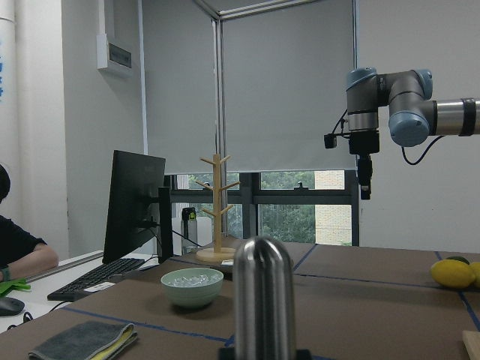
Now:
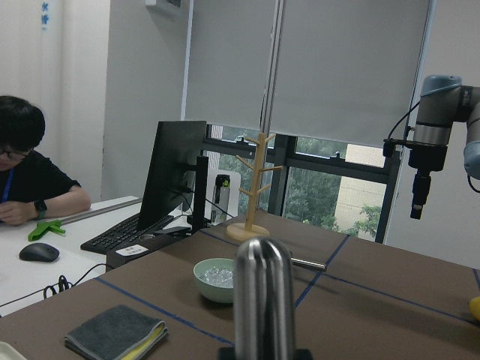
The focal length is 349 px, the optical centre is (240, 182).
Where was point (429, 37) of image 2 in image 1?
[359, 66]
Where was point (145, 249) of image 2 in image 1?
[114, 283]
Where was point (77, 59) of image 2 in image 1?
[34, 128]
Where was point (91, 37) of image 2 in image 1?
[46, 105]
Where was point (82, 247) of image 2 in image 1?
[49, 298]
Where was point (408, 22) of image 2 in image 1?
[338, 55]
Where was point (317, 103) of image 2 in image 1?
[272, 139]
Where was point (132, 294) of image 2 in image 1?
[100, 314]
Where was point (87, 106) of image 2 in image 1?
[47, 172]
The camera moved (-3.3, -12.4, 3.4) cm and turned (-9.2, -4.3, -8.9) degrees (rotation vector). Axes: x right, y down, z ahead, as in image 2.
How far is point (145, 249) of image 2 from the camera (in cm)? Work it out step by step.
Same point in image 1: (114, 283)
Lens distortion: small
Without the rotation = (114, 283) rotated by (9.2, 4.3, 8.9) degrees = (137, 206)
Parallax in y = 206 - 249 = -43 px
Pixels from centre = 206 - 182 = 24 px
Depth = (focal length * move down - pixels from centre * move ahead) / parallax = (349 * (-12.4) - 24 * 3.4) / (-43) = (-4327.6 - 81.6) / (-43) = -4409.2 / (-43) = 102.5 cm
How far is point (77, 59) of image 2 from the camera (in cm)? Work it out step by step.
Same point in image 1: (34, 128)
Lens distortion: small
Without the rotation = (34, 128) rotated by (9.2, 4.3, 8.9) degrees = (75, 42)
Parallax in y = 42 - 59 = -17 px
Pixels from centre = 42 - 182 = -140 px
Depth = (focal length * move down - pixels from centre * move ahead) / parallax = (349 * (-12.4) - (-140) * 3.4) / (-17) = (-4327.6 - (-476)) / (-17) = -3851.6 / (-17) = 226.6 cm
